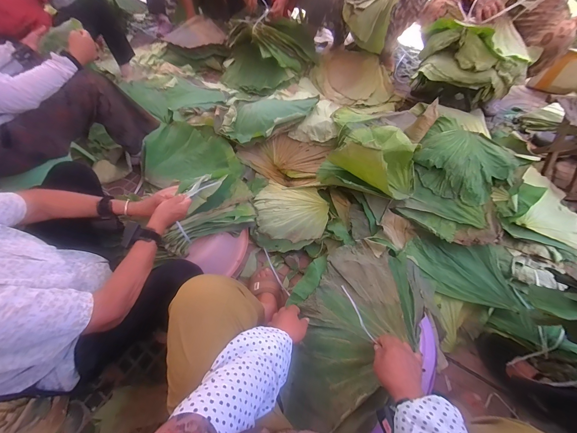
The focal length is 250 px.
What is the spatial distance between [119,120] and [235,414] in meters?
1.142

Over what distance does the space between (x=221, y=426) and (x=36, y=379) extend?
514 millimetres

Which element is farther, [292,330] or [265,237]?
[265,237]

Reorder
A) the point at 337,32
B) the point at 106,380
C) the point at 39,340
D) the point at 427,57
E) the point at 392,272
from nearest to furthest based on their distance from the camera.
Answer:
the point at 39,340
the point at 392,272
the point at 106,380
the point at 427,57
the point at 337,32

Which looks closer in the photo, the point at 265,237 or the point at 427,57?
the point at 265,237

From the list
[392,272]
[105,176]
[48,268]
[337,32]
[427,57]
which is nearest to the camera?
[48,268]

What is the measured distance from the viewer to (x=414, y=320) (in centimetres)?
63.8

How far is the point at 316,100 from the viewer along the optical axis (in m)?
1.186

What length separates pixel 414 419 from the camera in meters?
0.406

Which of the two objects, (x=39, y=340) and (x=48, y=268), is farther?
(x=48, y=268)

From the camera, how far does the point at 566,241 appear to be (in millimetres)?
826

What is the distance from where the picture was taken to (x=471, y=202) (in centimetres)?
90.8

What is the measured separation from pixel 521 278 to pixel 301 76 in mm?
1463

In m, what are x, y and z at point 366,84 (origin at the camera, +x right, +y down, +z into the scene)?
(0.448, -0.764, 1.458)

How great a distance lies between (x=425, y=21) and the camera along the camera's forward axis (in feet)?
4.053

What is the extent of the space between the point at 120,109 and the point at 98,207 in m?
0.537

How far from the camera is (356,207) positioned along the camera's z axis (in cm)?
98.3

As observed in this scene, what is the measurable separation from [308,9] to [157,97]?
42.73 inches

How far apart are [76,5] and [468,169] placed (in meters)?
2.201

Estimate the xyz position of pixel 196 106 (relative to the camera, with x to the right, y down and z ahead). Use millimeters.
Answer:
(-498, -594, 1371)

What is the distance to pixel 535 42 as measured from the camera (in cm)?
104.8

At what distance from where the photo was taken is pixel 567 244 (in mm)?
833

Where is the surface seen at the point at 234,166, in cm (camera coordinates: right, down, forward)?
(-25.2, -23.6, 118.8)
